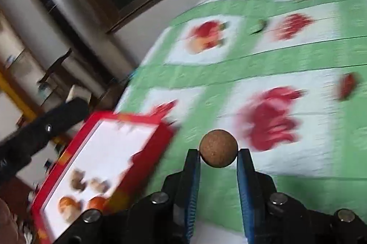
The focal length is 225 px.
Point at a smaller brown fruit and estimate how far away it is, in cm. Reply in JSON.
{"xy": [218, 153], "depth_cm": 11.8}
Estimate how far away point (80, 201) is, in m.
0.275
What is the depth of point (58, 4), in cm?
139.9
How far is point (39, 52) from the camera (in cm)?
150.1
